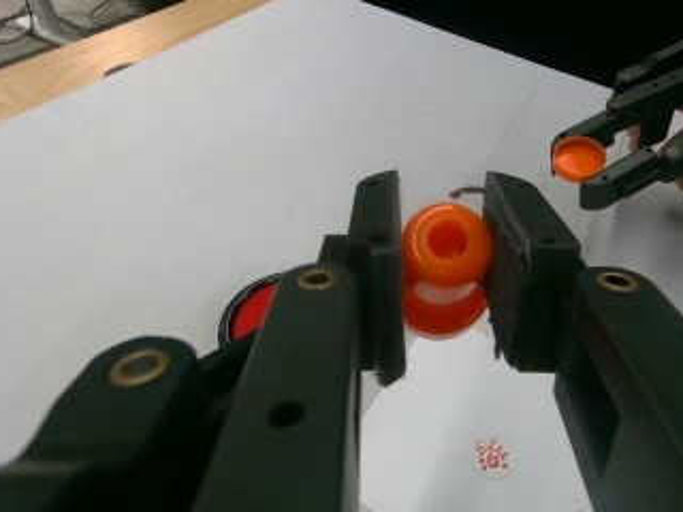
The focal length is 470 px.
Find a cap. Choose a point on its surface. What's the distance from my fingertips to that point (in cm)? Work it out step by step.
Where the fingertips would meet: at (430, 236), depth ≈ 10.8 cm
Cap: at (579, 158), depth ≈ 24.7 cm
Ahead = object depth - fingertip depth = 24.7 - 10.8 = 13.9 cm
Right of the fingertips ≈ 8.6 cm
Down from the fingertips ≈ -4.8 cm
Total distance = sqrt(ahead^2 + right^2 + down^2) = sqrt(13.9^2 + 8.6^2 + (-4.8)^2) = 17.0 cm
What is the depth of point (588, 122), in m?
0.26
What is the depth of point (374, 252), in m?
0.08
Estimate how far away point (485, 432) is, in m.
0.22
